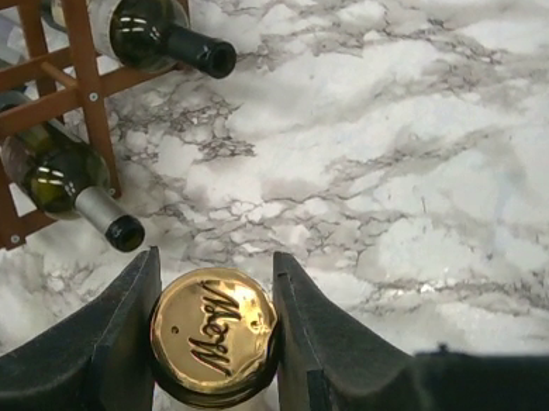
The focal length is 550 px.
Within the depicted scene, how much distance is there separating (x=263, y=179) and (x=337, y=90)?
9.5 cm

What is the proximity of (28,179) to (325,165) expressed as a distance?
0.261 meters

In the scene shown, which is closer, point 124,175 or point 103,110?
point 103,110

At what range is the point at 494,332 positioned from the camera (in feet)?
1.107

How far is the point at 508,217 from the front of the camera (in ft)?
1.152

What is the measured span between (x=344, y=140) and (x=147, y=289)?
0.334 m

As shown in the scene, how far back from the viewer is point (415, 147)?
1.315 ft

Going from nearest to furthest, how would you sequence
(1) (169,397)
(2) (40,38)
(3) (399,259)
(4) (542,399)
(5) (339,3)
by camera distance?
(4) (542,399) → (1) (169,397) → (3) (399,259) → (5) (339,3) → (2) (40,38)

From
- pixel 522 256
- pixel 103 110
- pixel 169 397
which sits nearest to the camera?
pixel 169 397

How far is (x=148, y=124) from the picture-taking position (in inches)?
22.79

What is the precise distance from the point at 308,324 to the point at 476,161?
1.021ft

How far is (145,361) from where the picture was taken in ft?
0.388

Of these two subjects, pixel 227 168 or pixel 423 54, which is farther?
pixel 227 168

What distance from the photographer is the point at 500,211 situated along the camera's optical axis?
356 millimetres

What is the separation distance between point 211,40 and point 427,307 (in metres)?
0.247

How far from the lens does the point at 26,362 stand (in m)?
0.077

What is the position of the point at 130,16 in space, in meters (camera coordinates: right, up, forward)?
(-0.125, 0.164, 0.467)

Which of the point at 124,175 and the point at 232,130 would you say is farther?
the point at 124,175

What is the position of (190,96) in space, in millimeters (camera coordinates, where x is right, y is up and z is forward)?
(-85, 111, 555)

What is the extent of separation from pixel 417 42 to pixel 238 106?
0.171 metres

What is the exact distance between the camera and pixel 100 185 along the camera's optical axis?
487 millimetres

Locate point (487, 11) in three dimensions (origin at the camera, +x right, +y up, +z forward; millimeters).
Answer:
(153, 139, 399)

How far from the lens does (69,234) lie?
23.67 inches
